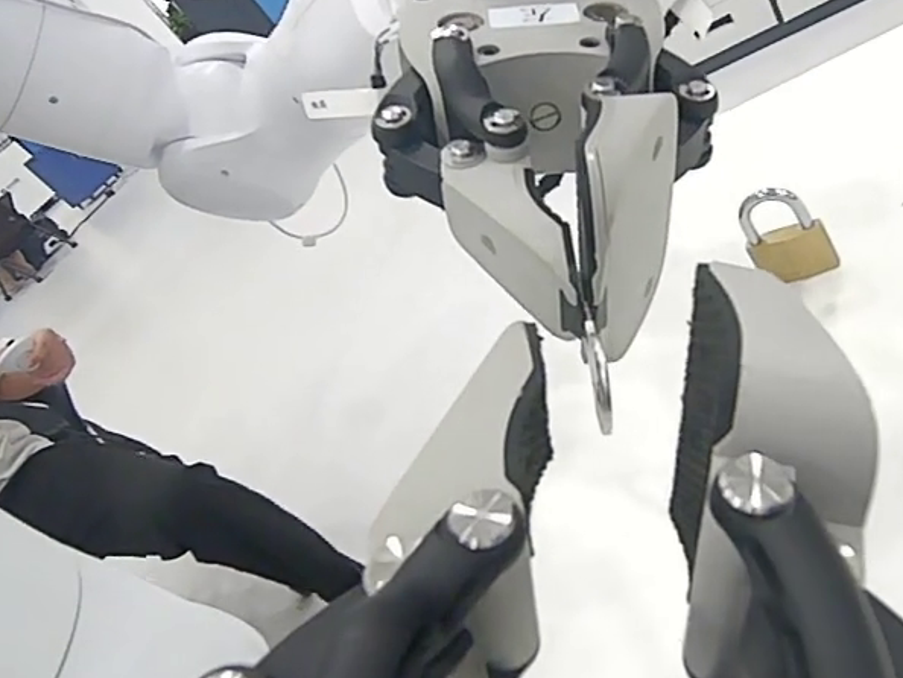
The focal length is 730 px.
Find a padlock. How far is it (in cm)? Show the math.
Position in the image: (798, 253)
Endpoints: (750, 252), (817, 220)
Size in pixels = √((817 − 750)² + (252 − 220)²) = 74 px
Physical size ≈ 4.0 cm
Depth = focal length × physical size ÷ size in pixels = 730 × 4.0 ÷ 74 = 39.5 cm
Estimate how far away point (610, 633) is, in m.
0.335
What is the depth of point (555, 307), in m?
0.153
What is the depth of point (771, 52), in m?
2.189
